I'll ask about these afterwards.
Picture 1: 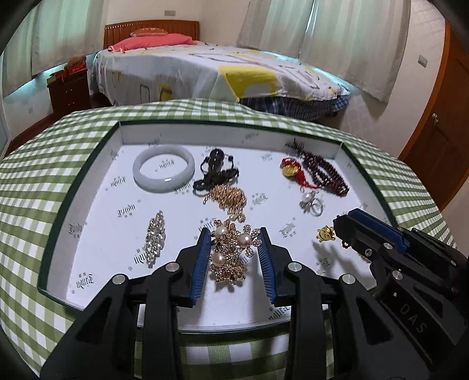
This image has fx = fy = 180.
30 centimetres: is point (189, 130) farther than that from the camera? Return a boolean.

False

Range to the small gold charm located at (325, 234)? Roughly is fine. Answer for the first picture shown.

14 centimetres

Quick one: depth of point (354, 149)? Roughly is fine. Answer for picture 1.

32 centimetres

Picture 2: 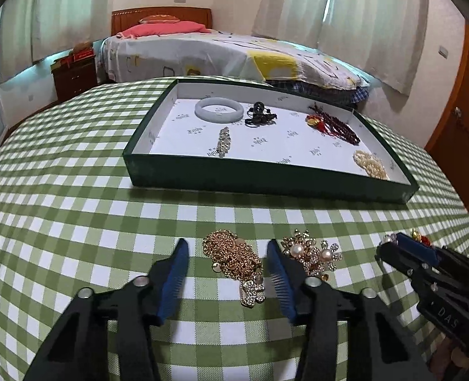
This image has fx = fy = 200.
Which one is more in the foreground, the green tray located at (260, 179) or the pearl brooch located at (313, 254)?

The pearl brooch

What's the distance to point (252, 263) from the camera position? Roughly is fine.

12 centimetres

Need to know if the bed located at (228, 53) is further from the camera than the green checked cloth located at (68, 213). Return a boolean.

True

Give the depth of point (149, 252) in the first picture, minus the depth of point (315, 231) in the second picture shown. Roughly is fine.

-3 centimetres

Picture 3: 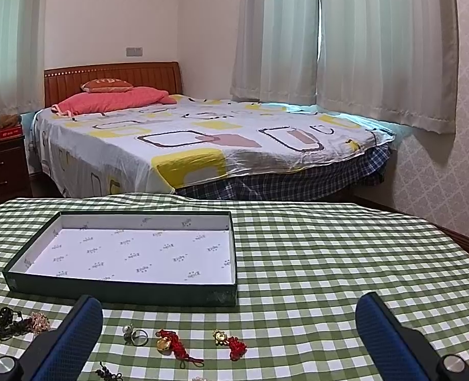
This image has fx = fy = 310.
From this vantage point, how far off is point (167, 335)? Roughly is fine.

30 centimetres

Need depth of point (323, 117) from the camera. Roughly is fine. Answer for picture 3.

172 centimetres

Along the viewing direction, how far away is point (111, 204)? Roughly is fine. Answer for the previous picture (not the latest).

14 centimetres

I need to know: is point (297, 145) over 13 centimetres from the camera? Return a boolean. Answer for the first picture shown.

True

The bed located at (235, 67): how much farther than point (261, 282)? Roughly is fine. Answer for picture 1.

26 centimetres

